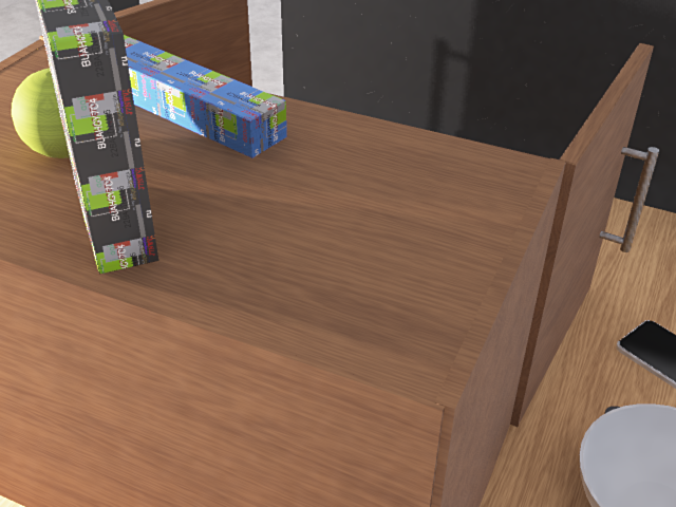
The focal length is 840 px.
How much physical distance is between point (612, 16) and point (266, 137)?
64.9 cm

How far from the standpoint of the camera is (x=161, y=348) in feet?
1.786

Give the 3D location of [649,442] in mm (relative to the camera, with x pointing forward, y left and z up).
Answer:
(823, -303, -184)

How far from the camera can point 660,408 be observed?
811 millimetres

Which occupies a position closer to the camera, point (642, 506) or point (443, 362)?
point (443, 362)

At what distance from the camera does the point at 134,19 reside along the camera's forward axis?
887mm

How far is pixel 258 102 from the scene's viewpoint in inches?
26.11

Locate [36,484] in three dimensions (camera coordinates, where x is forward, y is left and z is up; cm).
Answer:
(74.6, 26.6, -20.4)

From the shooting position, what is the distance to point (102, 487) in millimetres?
695

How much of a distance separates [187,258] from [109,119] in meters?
0.116

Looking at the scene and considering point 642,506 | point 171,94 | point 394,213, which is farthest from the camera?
point 642,506

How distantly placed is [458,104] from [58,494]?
822 mm

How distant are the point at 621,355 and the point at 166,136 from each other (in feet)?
1.860

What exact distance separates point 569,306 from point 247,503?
0.459 meters

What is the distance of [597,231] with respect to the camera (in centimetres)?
91.7

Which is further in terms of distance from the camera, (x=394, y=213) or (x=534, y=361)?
(x=534, y=361)

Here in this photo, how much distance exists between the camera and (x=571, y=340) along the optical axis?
965 millimetres

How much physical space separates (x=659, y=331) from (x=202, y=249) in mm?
613

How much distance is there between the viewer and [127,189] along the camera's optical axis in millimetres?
522

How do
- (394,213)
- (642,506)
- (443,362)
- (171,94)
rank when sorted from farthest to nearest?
(642,506), (171,94), (394,213), (443,362)

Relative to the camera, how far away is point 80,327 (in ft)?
1.871

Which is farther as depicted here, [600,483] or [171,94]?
[600,483]

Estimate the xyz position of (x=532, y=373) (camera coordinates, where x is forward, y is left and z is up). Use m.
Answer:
(0.833, -0.192, -0.118)
